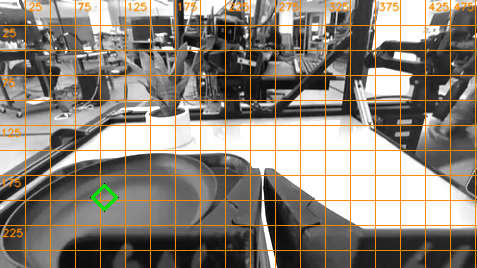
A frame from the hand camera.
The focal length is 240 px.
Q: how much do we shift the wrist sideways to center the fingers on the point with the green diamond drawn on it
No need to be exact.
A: left by 23 centimetres
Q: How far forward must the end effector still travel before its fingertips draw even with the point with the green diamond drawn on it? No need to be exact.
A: 22 centimetres
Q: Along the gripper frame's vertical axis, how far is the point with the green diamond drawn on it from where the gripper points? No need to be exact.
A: down by 16 centimetres
